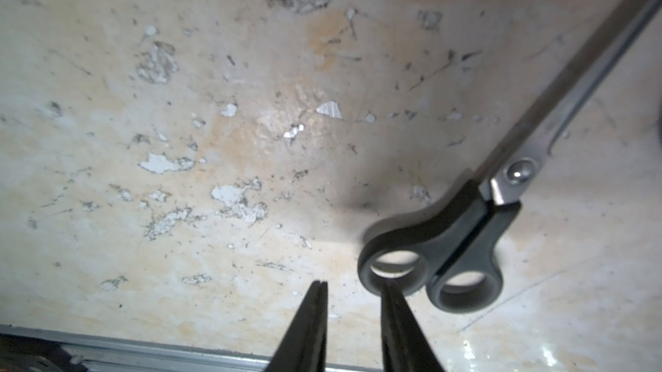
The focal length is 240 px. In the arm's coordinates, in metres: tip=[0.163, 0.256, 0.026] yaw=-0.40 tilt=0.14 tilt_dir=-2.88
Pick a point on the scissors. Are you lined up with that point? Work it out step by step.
Scissors: at (453, 240)
Where the gripper would land: (351, 253)
Gap right in the picture ~ 0.038 m
Gap up in the picture ~ 0.021 m
Picture right, in the arm's axes = (cos(yaw), sin(yaw)) = (cos(-0.40), sin(-0.40)) = (0.921, -0.389)
Picture up, in the arm's axes = (-sin(yaw), cos(yaw)) = (0.389, 0.921)
Move = gap right * picture right + gap up * picture up = 0.038 * (0.921, -0.389) + 0.021 * (0.389, 0.921) = (0.043, 0.005) m
Target = tip + move = (0.163, 0.256) + (0.043, 0.005) = (0.206, 0.261) m
Length of the move = sqrt(0.043**2 + 0.005**2) = 0.043 m
Lined up (within 0.02 m)? 0.043 >= 0.02, so no
